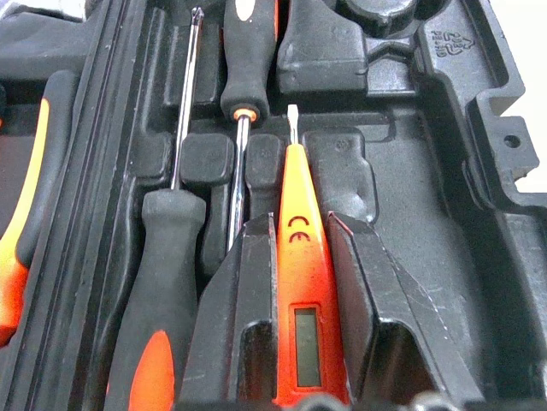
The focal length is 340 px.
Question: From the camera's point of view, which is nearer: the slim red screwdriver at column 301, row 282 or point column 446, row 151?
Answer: the slim red screwdriver at column 301, row 282

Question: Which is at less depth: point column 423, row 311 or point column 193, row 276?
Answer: point column 423, row 311

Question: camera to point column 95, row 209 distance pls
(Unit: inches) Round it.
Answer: 4 inches

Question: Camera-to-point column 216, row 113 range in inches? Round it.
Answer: 5 inches

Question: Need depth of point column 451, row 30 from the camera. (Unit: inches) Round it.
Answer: 5 inches

